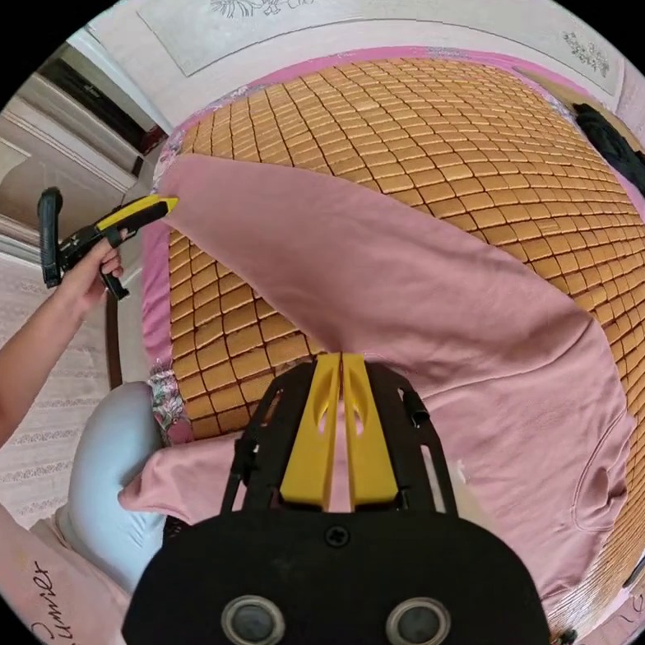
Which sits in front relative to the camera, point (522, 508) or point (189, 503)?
Point (522, 508).
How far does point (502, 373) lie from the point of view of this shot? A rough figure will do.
Approx. 16cm.
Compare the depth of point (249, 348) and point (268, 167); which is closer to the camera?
Point (249, 348).
